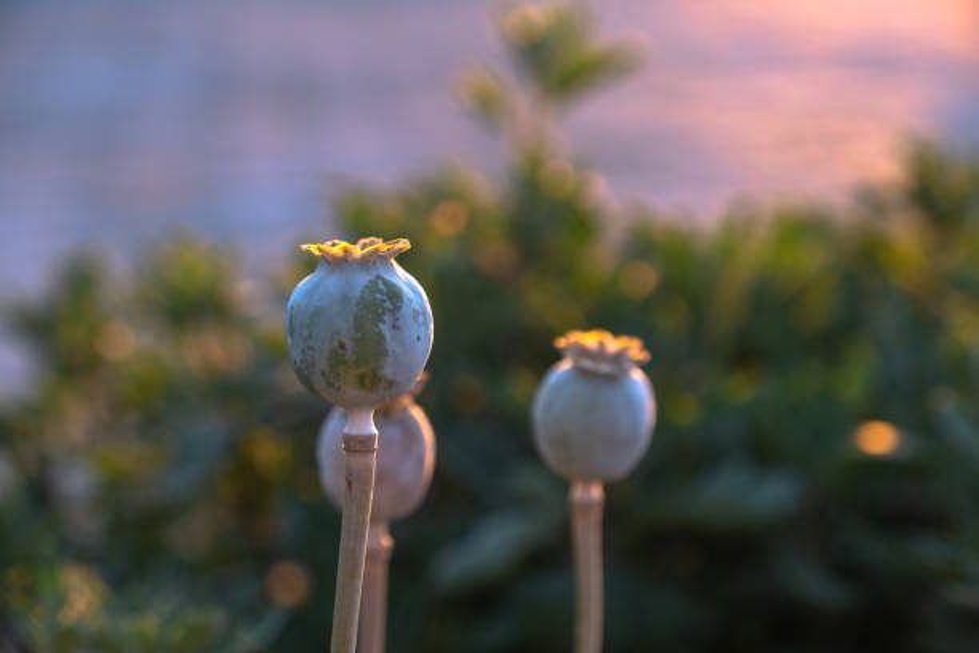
(1) Report the longest visible dimension of the yellow crown on seed pod near (357, 248).
A. 1.7 centimetres
B. 3.0 centimetres
Solution: B
(2) Q: distance between the poppy seed pod near (359, 324) and the yellow crown on seed pod near (357, 248)?
A. 1.1 centimetres
B. 2.3 centimetres
C. 0.6 centimetres
D. 4.6 centimetres
Solution: B
(3) Can you estimate how wide the poppy seed pod near (359, 324) actually is?
A. 22.4 centimetres
B. 7.1 centimetres
C. 12.6 centimetres
D. 4.0 centimetres
Solution: D
(4) Work out how far the poppy seed pod near (359, 324) is from the camera's viewpoint.
A. 139.6 centimetres
B. 84.3 centimetres
C. 30.7 centimetres
D. 50.9 centimetres
Solution: D
